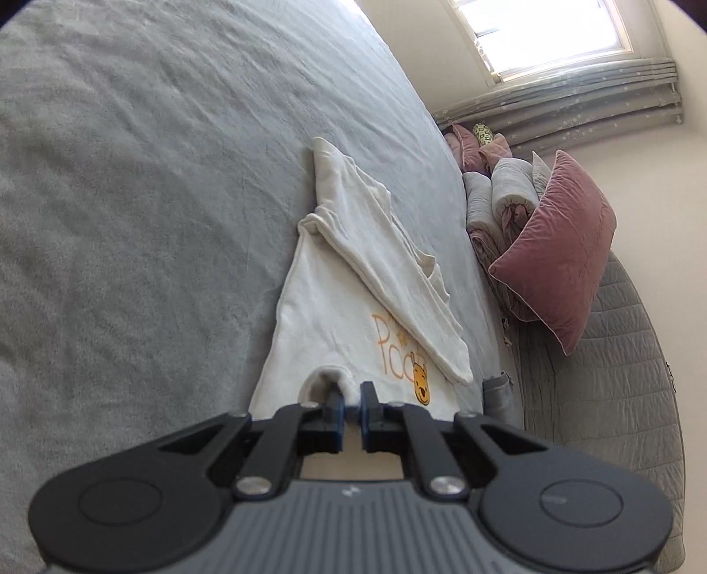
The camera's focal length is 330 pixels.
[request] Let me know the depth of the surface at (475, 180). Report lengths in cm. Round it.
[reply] Relative to the camera, the surface at (475, 180) sits at a depth of 126 centimetres.
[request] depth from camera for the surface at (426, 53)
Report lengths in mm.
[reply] The camera sees the surface at (426, 53) at a depth of 1719 millimetres.
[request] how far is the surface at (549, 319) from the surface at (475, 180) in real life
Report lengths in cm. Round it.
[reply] Measured point to point, the surface at (475, 180) and the surface at (549, 319) are 69 centimetres apart.
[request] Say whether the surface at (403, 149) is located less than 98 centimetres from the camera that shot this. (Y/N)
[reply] Y.
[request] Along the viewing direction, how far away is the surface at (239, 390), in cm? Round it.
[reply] Seen from the camera, the surface at (239, 390) lies at a depth of 16 centimetres.
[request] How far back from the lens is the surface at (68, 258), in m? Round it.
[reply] The camera sees the surface at (68, 258) at a depth of 0.10 metres.
